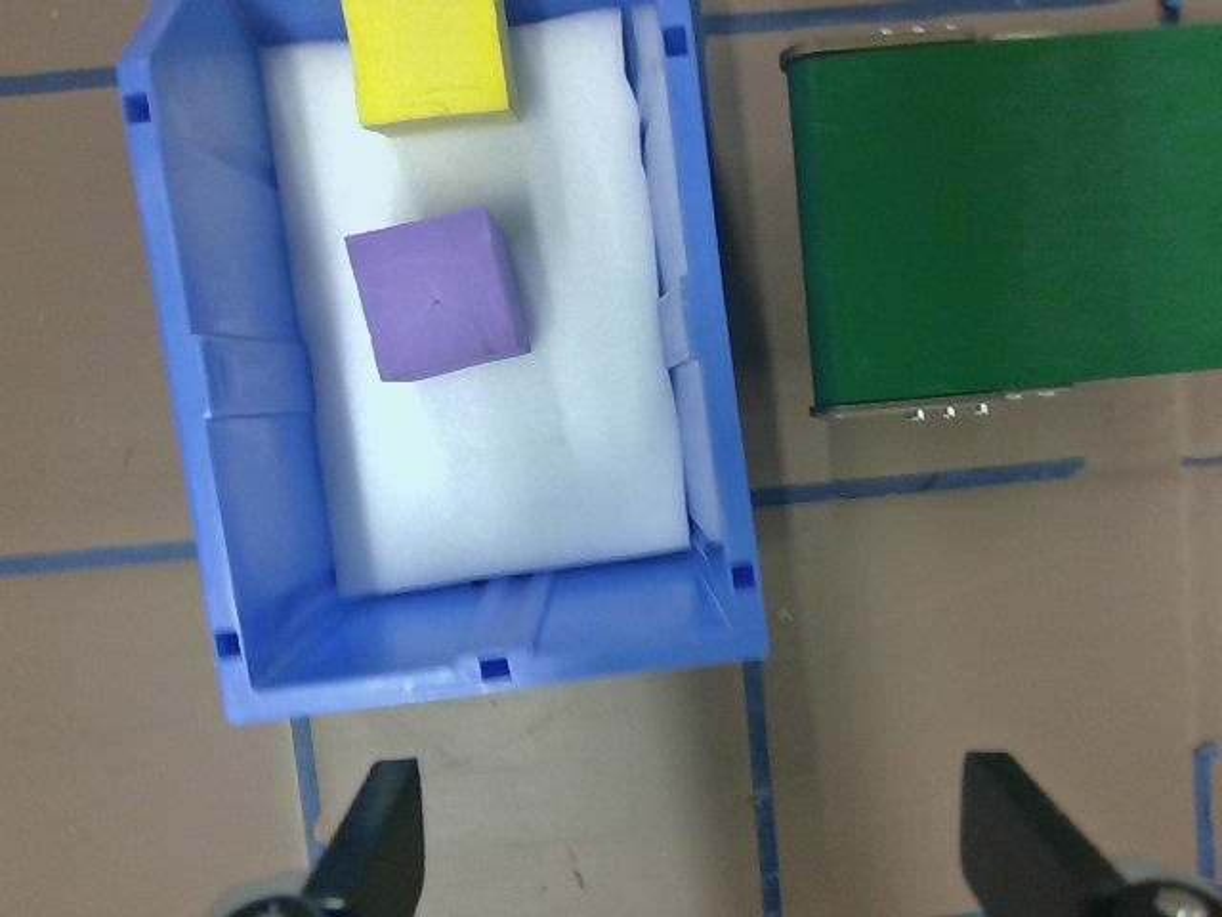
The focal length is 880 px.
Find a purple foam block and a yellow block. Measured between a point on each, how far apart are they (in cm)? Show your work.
Purple foam block: at (434, 277), depth ≈ 36.1 cm
Yellow block: at (430, 58), depth ≈ 36.1 cm
Gap across the image ≈ 9.0 cm
Depth gap = 36.1 − 36.1 = 0.0 cm
Distance = √(gap across the image² + depth gap²) = √(9.0² + 0.0²) = 9.0 cm
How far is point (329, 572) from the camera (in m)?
0.416
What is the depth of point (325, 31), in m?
0.407
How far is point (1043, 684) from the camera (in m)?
0.472
